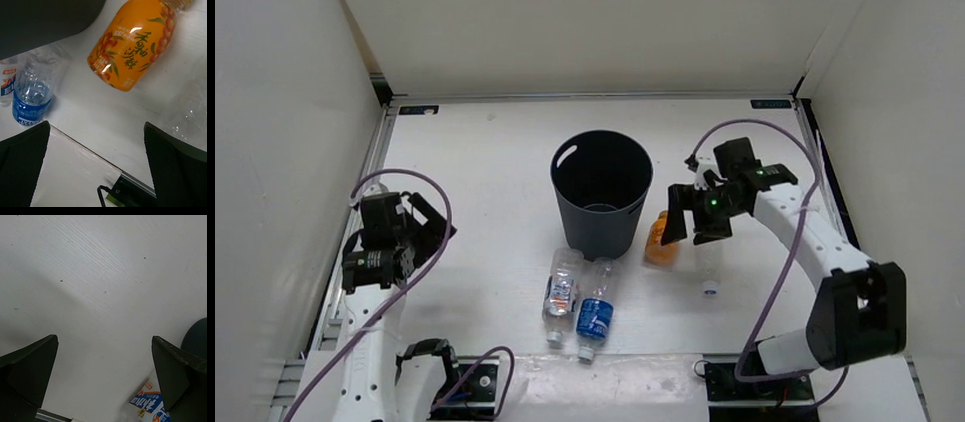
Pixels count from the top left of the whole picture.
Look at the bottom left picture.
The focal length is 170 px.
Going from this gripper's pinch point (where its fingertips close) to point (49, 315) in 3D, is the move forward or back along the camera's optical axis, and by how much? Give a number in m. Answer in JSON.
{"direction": "forward", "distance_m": 0.125}

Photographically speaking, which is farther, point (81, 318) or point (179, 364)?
point (81, 318)

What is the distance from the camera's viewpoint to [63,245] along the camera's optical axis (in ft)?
0.86

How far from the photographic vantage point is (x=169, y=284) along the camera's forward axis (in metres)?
0.34

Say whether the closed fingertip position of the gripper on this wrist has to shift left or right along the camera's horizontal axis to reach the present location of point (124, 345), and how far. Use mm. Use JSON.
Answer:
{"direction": "right", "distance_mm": 40}

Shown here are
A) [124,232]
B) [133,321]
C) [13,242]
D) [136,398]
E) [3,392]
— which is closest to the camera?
[3,392]

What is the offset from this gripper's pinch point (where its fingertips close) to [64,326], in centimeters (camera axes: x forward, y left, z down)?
(13.7, 6.5, -0.6)

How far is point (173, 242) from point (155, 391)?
0.30 meters

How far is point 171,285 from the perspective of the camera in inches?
13.49

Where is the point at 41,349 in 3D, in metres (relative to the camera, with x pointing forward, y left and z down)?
(0.118, 0.043, 0.022)

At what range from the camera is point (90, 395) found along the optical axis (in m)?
0.33

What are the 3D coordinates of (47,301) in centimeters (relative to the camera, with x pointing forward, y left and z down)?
(27.0, 8.8, -2.7)

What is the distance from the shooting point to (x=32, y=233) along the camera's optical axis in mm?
245

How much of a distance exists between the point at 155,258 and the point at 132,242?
57mm

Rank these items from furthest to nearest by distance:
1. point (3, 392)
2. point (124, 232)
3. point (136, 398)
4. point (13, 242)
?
point (136, 398) → point (124, 232) → point (13, 242) → point (3, 392)

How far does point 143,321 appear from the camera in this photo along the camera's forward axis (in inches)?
13.27

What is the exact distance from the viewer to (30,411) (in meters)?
0.10

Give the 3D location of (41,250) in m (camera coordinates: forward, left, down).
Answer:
(0.253, 0.091, -0.100)

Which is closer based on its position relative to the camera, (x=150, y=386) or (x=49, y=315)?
(x=49, y=315)

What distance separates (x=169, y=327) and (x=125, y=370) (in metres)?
0.13

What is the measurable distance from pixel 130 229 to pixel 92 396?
12.49 inches

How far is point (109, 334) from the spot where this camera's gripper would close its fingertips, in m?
0.17

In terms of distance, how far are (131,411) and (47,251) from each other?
341mm

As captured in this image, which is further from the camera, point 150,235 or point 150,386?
point 150,386

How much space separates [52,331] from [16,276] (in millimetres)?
98

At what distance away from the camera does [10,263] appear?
243 mm

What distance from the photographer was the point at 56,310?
0.909 feet
